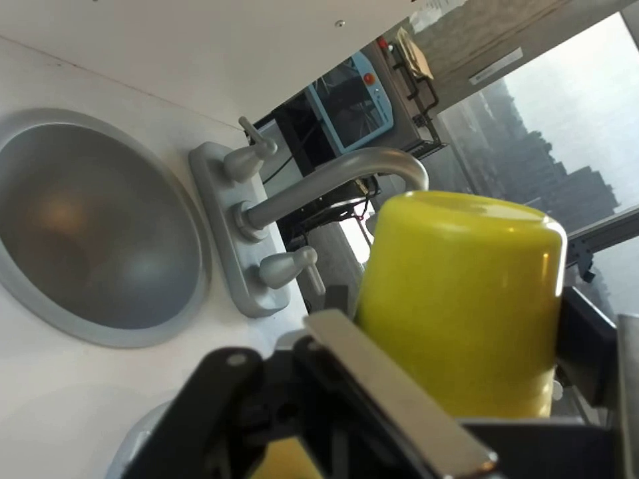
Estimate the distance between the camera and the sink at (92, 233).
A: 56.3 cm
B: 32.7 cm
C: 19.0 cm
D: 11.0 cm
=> B
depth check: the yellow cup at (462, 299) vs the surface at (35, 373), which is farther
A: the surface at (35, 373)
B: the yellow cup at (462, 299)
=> A
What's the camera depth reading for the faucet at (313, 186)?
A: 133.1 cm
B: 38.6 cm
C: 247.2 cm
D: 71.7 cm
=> B
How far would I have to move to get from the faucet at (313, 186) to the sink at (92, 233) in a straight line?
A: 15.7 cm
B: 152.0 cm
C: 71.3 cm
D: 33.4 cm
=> A
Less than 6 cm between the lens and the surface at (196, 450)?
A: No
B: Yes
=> A
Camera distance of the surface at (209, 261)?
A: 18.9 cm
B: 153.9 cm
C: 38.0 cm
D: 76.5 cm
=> C
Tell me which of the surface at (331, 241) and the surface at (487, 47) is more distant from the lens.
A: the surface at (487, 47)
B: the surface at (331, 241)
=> B
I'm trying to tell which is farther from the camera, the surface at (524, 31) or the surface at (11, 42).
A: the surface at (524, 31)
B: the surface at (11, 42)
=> A
